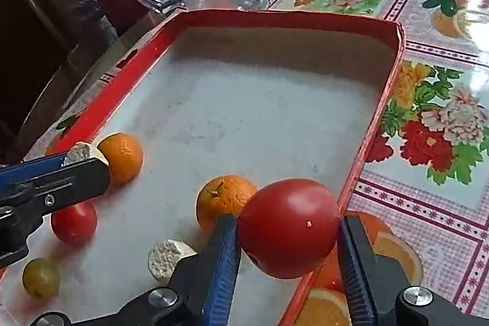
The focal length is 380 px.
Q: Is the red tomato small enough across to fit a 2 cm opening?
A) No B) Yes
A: A) No
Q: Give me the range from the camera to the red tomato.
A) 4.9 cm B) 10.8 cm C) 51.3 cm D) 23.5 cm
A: B) 10.8 cm
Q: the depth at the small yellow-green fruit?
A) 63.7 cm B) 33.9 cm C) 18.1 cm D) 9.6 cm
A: C) 18.1 cm
